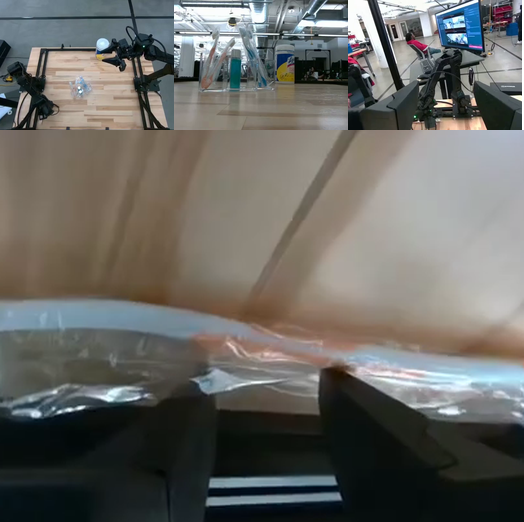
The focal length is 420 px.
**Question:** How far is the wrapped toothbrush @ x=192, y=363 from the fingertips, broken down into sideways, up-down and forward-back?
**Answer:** left by 0.020 metres, up by 0.011 metres, back by 0.010 metres

